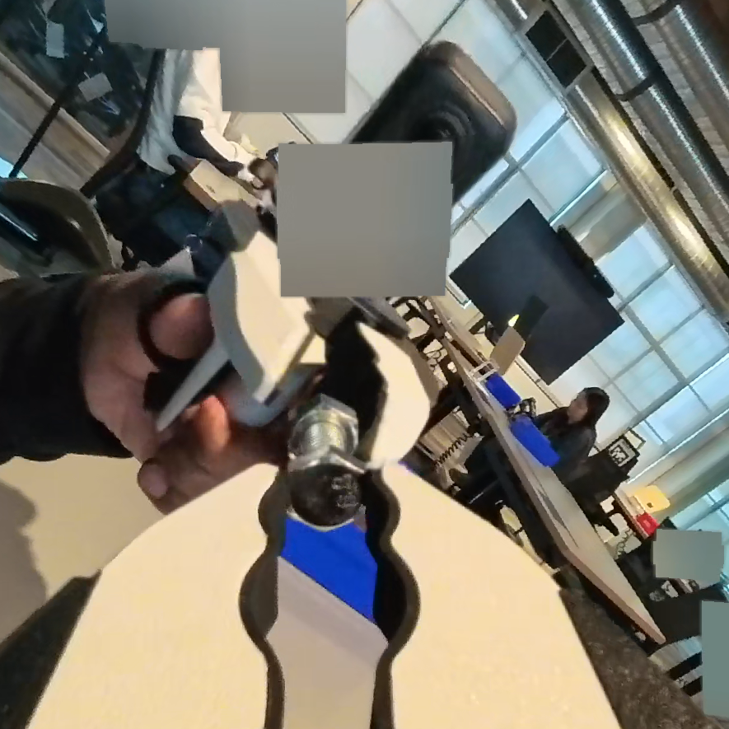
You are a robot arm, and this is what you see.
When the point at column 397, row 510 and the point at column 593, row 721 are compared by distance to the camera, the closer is the point at column 593, row 721.
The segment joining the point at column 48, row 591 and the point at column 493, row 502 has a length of 333.8 cm.
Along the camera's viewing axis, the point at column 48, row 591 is 38.8 cm out.
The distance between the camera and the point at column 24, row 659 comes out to 7.1 cm.
